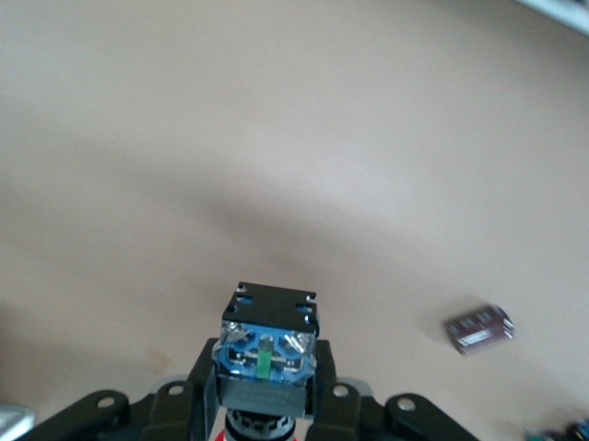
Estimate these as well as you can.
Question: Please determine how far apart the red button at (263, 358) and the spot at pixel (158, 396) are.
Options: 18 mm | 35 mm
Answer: 35 mm

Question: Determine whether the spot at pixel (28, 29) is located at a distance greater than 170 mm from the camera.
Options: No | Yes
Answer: Yes

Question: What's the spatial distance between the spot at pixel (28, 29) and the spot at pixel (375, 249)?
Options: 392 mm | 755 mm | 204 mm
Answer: 392 mm

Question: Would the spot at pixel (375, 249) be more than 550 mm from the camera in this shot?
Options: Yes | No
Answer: No

